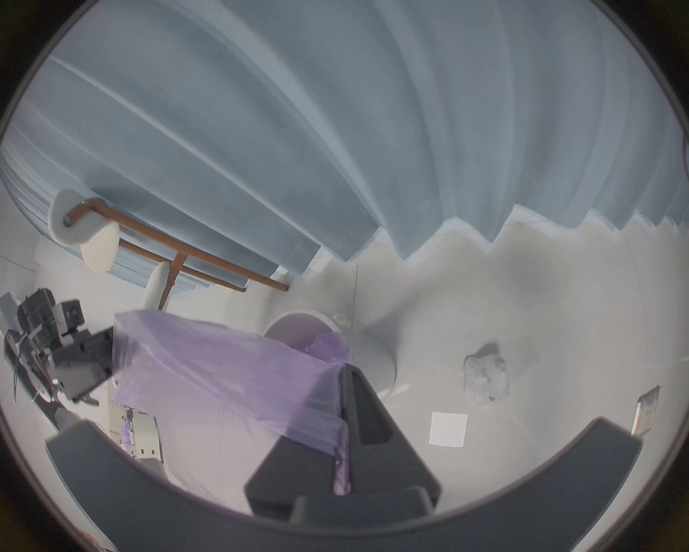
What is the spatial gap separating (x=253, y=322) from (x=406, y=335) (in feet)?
2.080

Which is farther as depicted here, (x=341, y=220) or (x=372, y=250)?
(x=372, y=250)

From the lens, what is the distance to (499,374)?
9.16 inches

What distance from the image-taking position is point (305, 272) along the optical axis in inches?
26.44

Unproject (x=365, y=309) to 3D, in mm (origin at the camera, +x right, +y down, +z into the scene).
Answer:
(56, 86, 494)

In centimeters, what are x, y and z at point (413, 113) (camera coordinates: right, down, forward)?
(9.7, -23.0, 20.0)

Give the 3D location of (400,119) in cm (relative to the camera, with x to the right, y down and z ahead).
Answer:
(7.6, -21.4, 20.1)

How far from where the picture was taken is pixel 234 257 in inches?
23.81

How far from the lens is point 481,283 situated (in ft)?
1.167

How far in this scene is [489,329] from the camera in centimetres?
31.7

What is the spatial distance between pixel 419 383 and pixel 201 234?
2.409ft

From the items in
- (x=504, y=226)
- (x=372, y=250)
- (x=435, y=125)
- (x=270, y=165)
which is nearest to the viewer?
(x=435, y=125)

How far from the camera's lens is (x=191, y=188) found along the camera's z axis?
1.036 ft

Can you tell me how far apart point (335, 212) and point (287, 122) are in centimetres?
21.3

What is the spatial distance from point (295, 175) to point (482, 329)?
482mm

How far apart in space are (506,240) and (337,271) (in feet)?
1.562

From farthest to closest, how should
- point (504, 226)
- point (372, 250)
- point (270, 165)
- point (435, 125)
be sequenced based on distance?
1. point (372, 250)
2. point (504, 226)
3. point (270, 165)
4. point (435, 125)

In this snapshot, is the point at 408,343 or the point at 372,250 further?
the point at 372,250

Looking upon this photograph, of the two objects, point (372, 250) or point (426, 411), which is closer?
point (426, 411)

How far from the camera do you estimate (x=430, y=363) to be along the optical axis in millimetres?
361

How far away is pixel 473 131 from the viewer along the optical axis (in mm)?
182

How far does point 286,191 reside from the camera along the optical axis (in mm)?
327

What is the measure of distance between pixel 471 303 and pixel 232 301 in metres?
1.045
